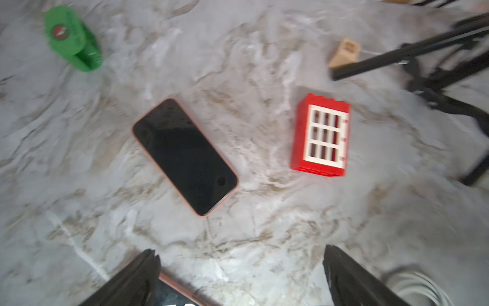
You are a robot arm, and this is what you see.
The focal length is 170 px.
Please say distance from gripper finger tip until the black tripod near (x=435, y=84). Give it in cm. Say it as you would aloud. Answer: Thirty-eight centimetres.
